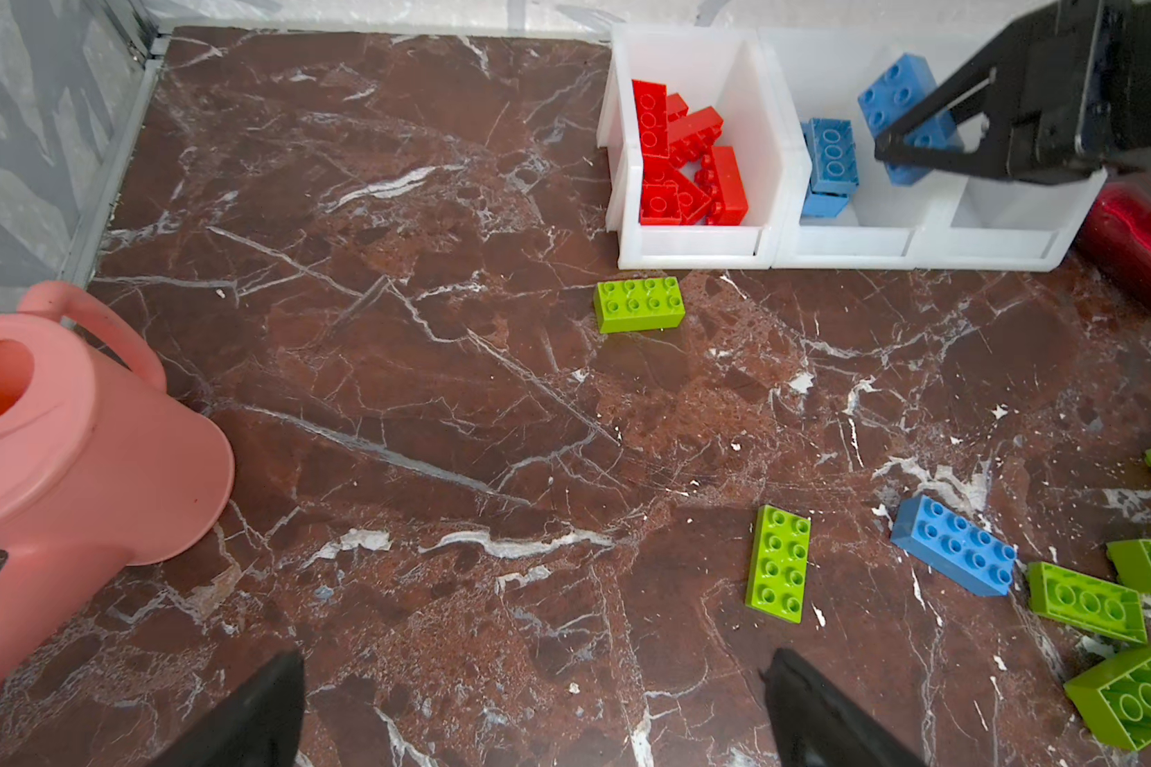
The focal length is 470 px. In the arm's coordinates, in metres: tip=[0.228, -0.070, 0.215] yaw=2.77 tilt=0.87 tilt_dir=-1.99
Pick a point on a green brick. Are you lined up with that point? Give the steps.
Green brick: pixel (1084, 601)
Going straight down, the gripper lands at: (509, 646)
Offset right in the picture ≈ 0.380 m
Offset up in the picture ≈ 0.021 m
Picture right, in the arm's axes = (cos(yaw), sin(yaw)) = (cos(2.77), sin(2.77)) = (-0.932, 0.363)
Picture up, in the arm's axes = (-sin(yaw), cos(yaw)) = (-0.363, -0.932)
Move = offset right × picture right + offset up × picture up = 0.380 × (-0.932, 0.363) + 0.021 × (-0.363, -0.932) = (-0.362, 0.118) m
Target = tip + move = (0.228, -0.070) + (-0.362, 0.118) = (-0.134, 0.048) m
Distance to move = √((-0.362)² + 0.118²) = 0.381 m
Lined up (within 0.02 m)? 0.381 ≥ 0.02, so no
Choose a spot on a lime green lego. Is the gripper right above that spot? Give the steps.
Lime green lego: pixel (636, 304)
Going straight down, the gripper lands at: (509, 646)
Offset right in the picture ≈ 0.091 m
Offset up in the picture ≈ 0.218 m
Picture right, in the arm's axes = (cos(yaw), sin(yaw)) = (cos(2.77), sin(2.77)) = (-0.932, 0.363)
Picture up, in the arm's axes = (-sin(yaw), cos(yaw)) = (-0.363, -0.932)
Move = offset right × picture right + offset up × picture up = 0.091 × (-0.932, 0.363) + 0.218 × (-0.363, -0.932) = (-0.164, -0.170) m
Target = tip + move = (0.228, -0.070) + (-0.164, -0.170) = (0.064, -0.240) m
Distance to move = √((-0.164)² + (-0.170)²) = 0.236 m
Lined up (within 0.02 m)? 0.236 ≥ 0.02, so no
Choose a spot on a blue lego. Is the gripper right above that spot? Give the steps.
Blue lego: pixel (960, 549)
Going straight down, the gripper lands at: (509, 646)
Offset right in the picture ≈ 0.288 m
Offset up in the picture ≈ 0.050 m
Picture right, in the arm's axes = (cos(yaw), sin(yaw)) = (cos(2.77), sin(2.77)) = (-0.932, 0.363)
Picture up, in the arm's axes = (-sin(yaw), cos(yaw)) = (-0.363, -0.932)
Move = offset right × picture right + offset up × picture up = 0.288 × (-0.932, 0.363) + 0.050 × (-0.363, -0.932) = (-0.287, 0.058) m
Target = tip + move = (0.228, -0.070) + (-0.287, 0.058) = (-0.059, -0.012) m
Distance to move = √((-0.287)² + 0.058²) = 0.293 m
Lined up (within 0.02 m)? 0.293 ≥ 0.02, so no
